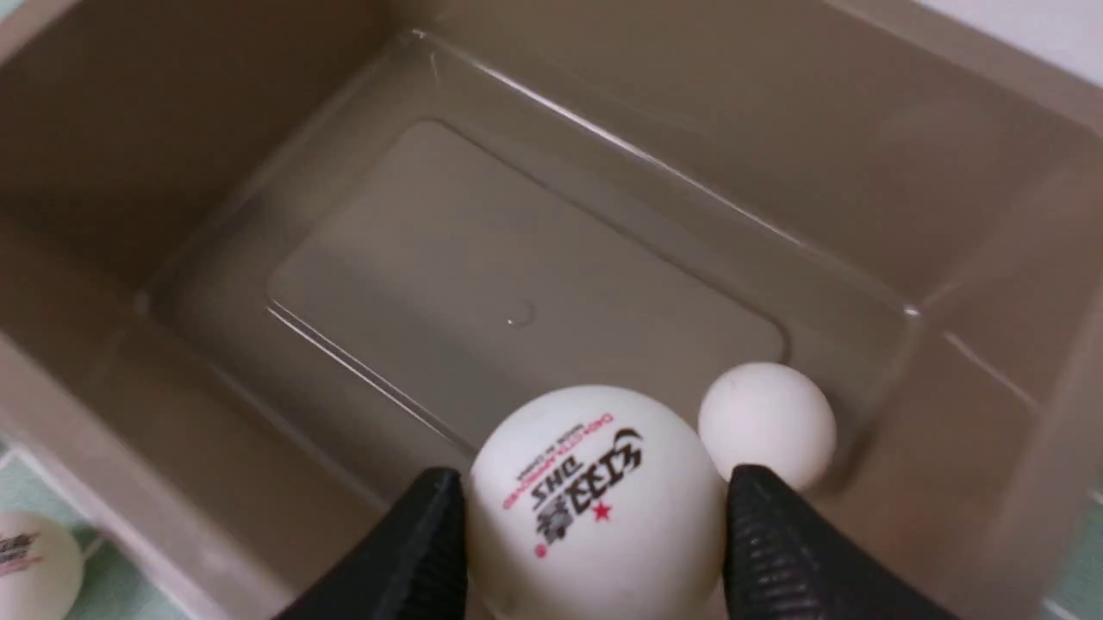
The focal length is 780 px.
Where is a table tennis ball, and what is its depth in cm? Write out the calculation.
Pixel: (595, 485)
Edge pixels: (467, 502), (723, 502)
Size in the image = 723 - 467 = 256 px
Real size ≈ 3.5 cm
Depth = focal length · real size / size in the image = 780 · 3.5 / 256 = 10.7 cm
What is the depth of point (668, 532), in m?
0.100
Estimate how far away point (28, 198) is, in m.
0.245
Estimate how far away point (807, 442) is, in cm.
22.7
